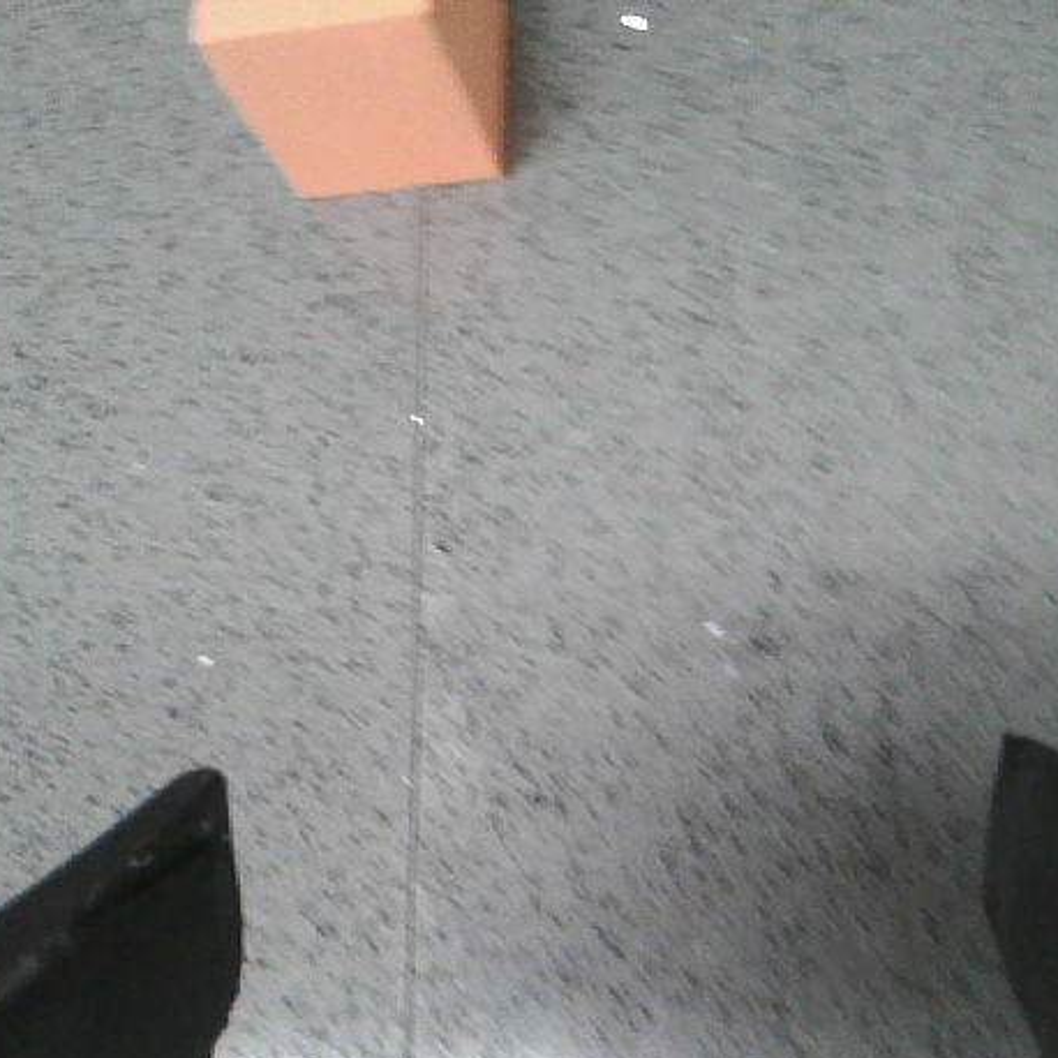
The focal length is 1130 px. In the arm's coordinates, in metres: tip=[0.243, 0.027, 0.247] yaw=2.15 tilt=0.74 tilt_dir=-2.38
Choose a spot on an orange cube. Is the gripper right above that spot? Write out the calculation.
Orange cube: at (363, 93)
Where the gripper would land: (725, 907)
Offset right in the picture ≈ -0.076 m
Offset up in the picture ≈ 0.194 m
Picture right, in the arm's axes = (cos(yaw), sin(yaw)) = (cos(2.15), sin(2.15)) = (-0.547, 0.837)
Picture up, in the arm's axes = (-sin(yaw), cos(yaw)) = (-0.837, -0.547)
Move = offset right × picture right + offset up × picture up = -0.076 × (-0.547, 0.837) + 0.194 × (-0.837, -0.547) = (-0.121, -0.170) m
New position = tip + move = (0.243, 0.027) + (-0.121, -0.170) = (0.122, -0.143) m
Distance to move = √((-0.121)² + (-0.170)²) = 0.209 m
Lined up (within 0.02 m)? 0.209 ≥ 0.02, so no
